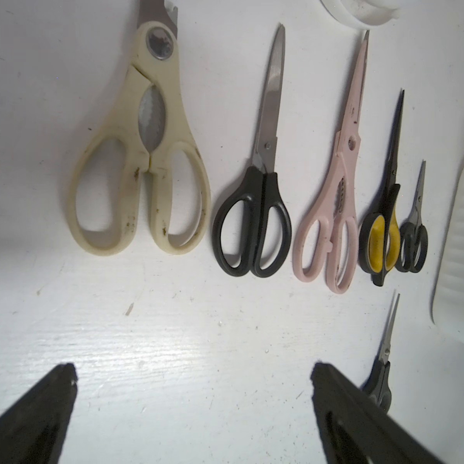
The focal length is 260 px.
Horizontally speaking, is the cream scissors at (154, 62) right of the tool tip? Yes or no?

No.

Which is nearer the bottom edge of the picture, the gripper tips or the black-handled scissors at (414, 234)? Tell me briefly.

The gripper tips are nearer the bottom of the picture than the black-handled scissors at (414, 234).

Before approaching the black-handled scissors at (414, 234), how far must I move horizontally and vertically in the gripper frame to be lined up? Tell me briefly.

Move the gripper 24.4 cm right and 4.9 cm down.

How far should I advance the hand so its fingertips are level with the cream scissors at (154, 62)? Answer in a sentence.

To be level with the cream scissors at (154, 62), the gripper must still advance 10.2 cm.

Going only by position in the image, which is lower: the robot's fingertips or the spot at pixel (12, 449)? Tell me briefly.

The spot at pixel (12, 449) is lower in the image.

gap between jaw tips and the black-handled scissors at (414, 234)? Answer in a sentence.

The black-handled scissors at (414, 234) are located 31.5 cm from the end effector's fingertips.

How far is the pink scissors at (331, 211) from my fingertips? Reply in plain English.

Distance from the fingertips to the pink scissors at (331, 211): 18.4 cm.

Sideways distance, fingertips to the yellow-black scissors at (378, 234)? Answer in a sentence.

Lining my fingers up with the yellow-black scissors at (378, 234) takes a sideways move of 17.8 cm right.

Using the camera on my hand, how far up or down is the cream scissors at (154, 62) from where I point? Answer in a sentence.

From the hand camera's perspective, the cream scissors at (154, 62) are offset from the gripper centerline by 9.9 cm up.

